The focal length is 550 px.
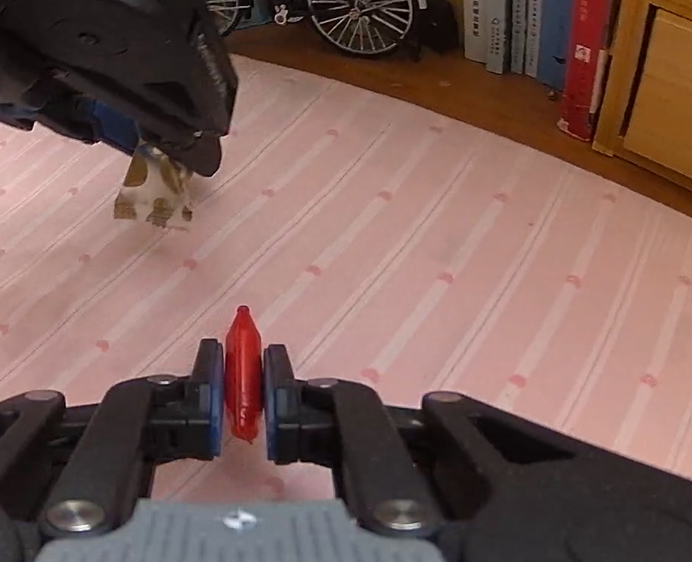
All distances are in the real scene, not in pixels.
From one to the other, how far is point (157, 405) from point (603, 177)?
0.225 metres

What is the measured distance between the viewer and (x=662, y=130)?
0.722ft

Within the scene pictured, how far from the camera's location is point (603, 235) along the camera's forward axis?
8.72 inches

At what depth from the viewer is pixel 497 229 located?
0.228 meters

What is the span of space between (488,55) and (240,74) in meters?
0.147

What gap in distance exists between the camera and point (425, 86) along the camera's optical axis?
295 mm

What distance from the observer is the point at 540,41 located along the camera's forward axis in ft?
0.890

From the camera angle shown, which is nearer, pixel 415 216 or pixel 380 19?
pixel 415 216

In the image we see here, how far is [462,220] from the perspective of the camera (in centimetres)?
23.3

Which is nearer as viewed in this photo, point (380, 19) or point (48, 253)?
point (48, 253)

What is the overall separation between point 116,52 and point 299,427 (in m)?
0.095

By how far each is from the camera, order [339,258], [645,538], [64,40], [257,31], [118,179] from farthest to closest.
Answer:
[257,31]
[118,179]
[339,258]
[64,40]
[645,538]

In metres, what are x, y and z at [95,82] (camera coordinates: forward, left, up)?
(0.135, 0.068, 0.054)

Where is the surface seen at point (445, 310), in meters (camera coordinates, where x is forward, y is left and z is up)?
(0.208, -0.037, -0.011)

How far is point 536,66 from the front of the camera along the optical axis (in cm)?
28.5

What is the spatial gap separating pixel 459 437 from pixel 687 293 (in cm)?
17.5

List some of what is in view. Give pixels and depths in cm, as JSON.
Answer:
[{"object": "pink striped cloth", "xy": [475, 265], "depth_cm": 21.9}]

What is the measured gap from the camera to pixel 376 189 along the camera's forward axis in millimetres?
246
